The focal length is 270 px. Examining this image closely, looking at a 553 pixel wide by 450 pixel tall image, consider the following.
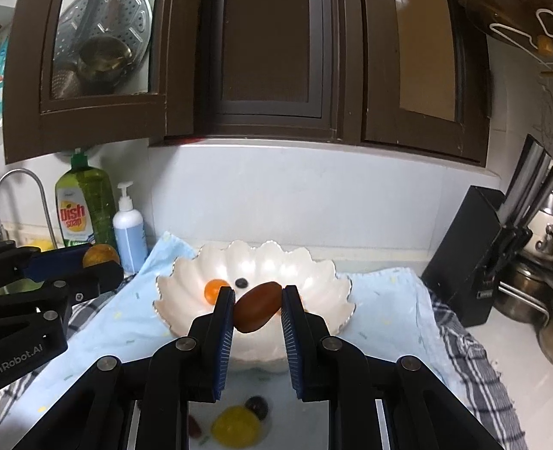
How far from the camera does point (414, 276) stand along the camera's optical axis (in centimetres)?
45.6

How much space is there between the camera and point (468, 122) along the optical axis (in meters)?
0.474

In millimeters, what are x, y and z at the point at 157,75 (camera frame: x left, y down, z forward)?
(196, -252, 359)

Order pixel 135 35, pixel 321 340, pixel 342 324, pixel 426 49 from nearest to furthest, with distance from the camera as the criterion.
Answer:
pixel 321 340
pixel 342 324
pixel 135 35
pixel 426 49

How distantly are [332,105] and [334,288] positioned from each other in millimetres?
389

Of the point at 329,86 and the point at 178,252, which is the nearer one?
the point at 178,252

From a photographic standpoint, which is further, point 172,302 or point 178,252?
point 178,252

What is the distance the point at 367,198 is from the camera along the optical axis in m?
0.478

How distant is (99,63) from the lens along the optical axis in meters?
0.317

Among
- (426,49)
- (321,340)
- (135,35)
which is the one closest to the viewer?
(321,340)

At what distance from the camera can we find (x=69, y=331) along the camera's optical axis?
0.291 m

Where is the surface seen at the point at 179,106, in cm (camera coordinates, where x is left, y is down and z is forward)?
(16.6, -20.7, 40.6)

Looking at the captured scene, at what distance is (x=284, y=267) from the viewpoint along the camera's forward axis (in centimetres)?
47.4

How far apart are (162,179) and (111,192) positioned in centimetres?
10.5

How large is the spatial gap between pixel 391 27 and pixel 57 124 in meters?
0.628

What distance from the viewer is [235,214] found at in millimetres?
492

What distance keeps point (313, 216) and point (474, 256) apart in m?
0.302

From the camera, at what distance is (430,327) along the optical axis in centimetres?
36.6

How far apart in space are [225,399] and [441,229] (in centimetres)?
52.1

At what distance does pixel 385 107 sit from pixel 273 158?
0.262 m

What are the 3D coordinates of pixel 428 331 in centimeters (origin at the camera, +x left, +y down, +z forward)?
(-25.0, 17.3, 35.6)

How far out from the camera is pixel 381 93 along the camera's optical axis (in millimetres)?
461
